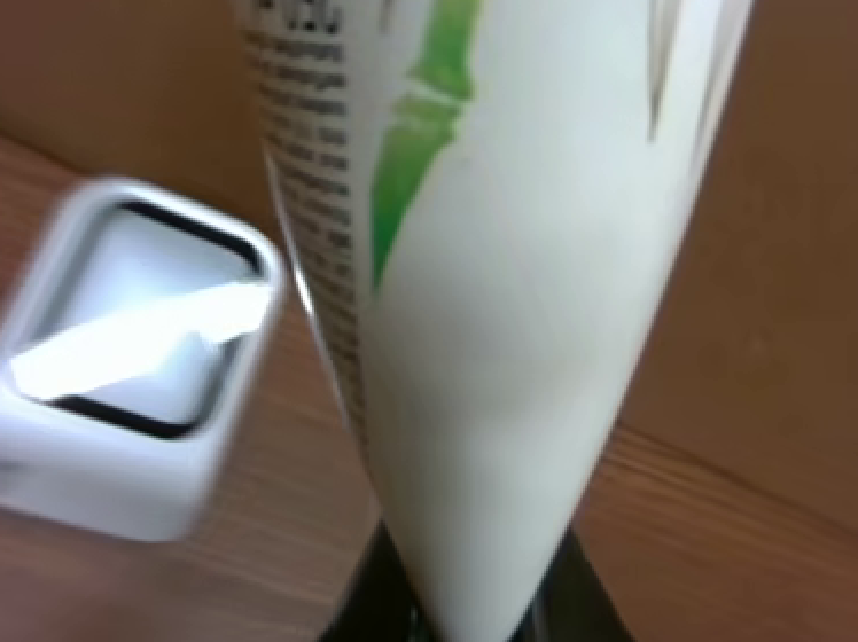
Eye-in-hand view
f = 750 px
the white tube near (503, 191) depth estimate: 0.058 meters
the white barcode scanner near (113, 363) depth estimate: 0.297 meters
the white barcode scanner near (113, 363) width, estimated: 0.098 meters
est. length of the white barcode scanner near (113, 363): 0.146 meters
